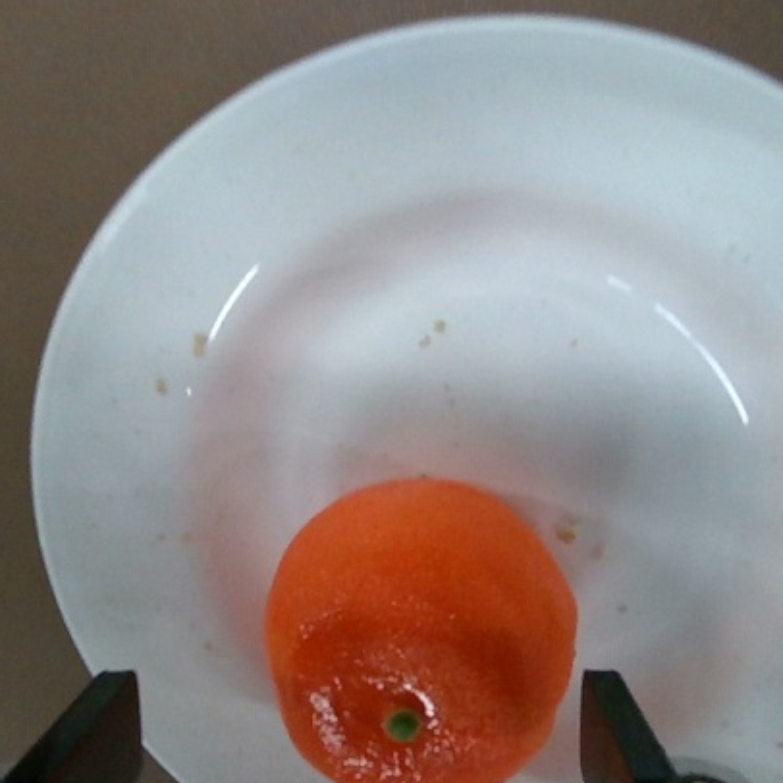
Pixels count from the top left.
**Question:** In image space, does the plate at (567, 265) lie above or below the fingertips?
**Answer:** Above

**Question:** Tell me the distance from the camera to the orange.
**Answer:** Approx. 0.150 m

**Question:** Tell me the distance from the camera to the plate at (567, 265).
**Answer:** Approx. 0.179 m

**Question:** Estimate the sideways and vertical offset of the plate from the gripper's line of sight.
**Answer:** 0.048 m to the right; 0.094 m up

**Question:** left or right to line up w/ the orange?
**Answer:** Right

